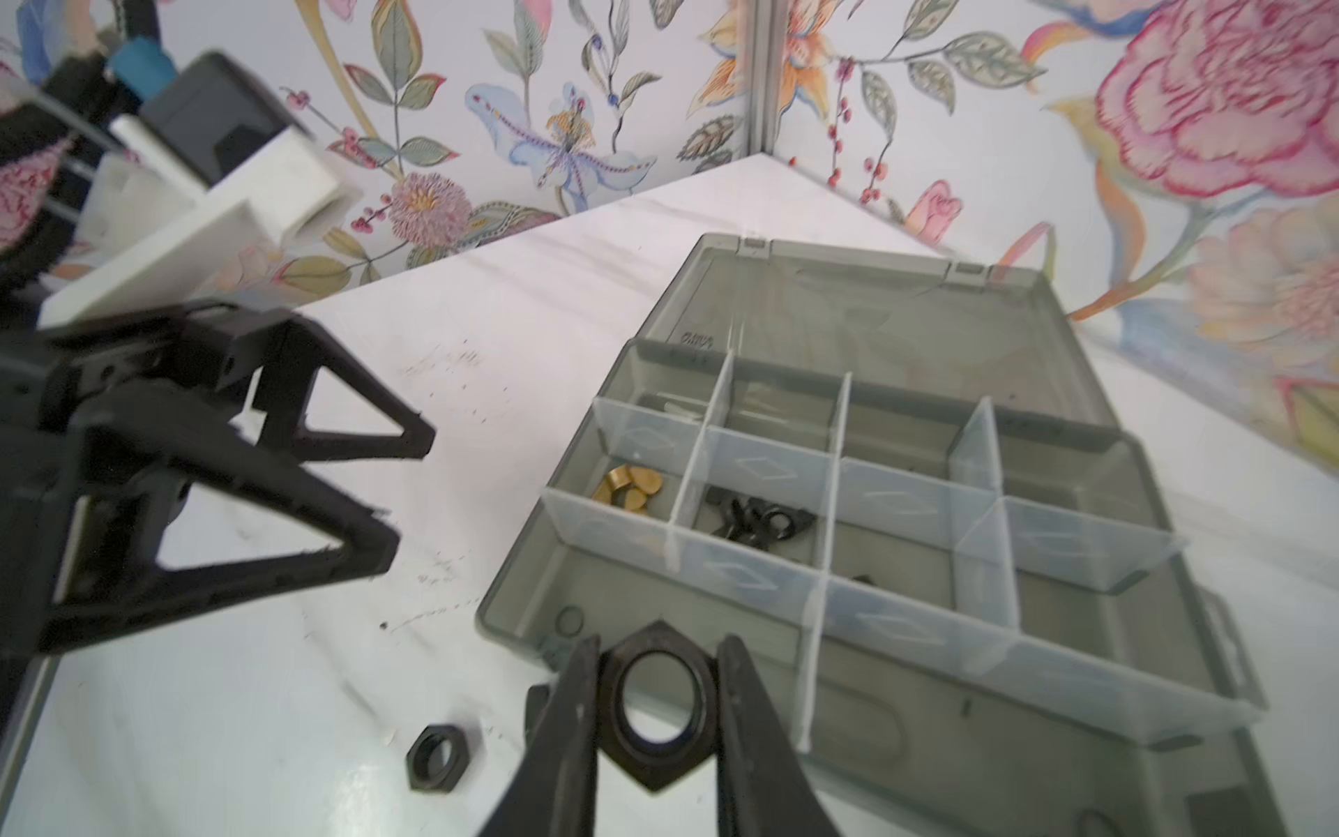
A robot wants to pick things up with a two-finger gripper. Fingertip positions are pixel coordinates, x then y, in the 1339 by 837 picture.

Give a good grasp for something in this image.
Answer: [[414, 828], [470, 698]]

